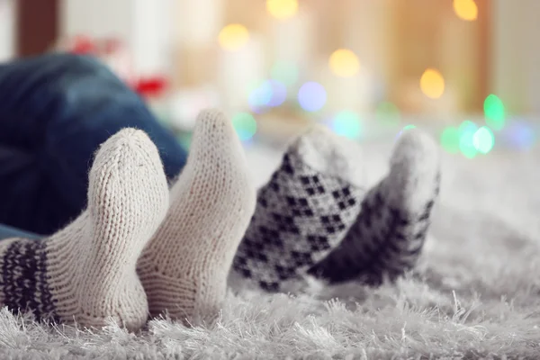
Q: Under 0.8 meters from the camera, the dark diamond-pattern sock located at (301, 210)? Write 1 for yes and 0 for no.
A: 0
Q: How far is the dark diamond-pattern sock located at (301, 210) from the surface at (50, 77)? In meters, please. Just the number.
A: 0.49
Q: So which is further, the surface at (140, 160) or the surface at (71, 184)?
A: surface at (71, 184)
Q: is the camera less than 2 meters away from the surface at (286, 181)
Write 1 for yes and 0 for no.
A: 1
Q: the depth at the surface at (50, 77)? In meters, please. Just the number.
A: 1.50
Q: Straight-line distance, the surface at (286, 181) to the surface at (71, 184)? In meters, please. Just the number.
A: 0.33
